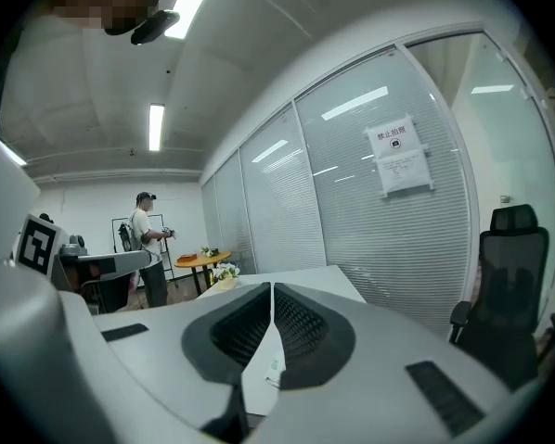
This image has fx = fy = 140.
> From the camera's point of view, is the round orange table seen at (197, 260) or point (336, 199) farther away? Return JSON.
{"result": "round orange table seen at (197, 260)"}
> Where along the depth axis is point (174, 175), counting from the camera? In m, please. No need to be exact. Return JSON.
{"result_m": 3.44}
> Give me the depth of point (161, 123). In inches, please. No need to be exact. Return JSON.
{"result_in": 60}
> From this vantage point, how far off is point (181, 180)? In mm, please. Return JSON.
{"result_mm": 3569}
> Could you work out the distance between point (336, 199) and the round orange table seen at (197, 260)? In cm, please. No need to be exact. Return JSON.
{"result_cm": 238}
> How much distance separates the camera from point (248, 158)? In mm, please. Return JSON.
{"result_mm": 1908}
